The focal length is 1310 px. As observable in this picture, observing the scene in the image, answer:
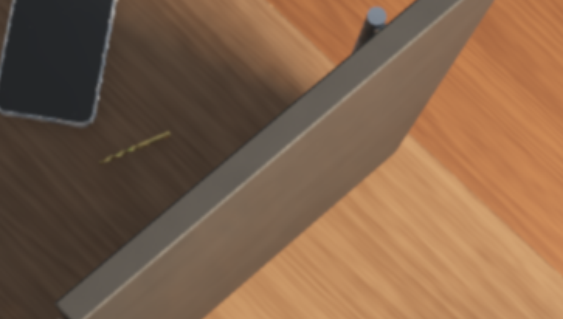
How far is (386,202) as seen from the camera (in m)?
0.97

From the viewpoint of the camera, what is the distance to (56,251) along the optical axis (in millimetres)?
938

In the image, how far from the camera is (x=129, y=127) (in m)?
0.96

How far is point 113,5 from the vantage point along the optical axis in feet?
3.21

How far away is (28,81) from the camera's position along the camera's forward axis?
959 mm

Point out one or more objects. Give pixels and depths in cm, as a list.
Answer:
- phone [59, 22]: 97.2 cm

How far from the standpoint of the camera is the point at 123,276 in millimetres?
548

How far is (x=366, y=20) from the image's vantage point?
737mm

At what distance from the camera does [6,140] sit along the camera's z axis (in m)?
0.95
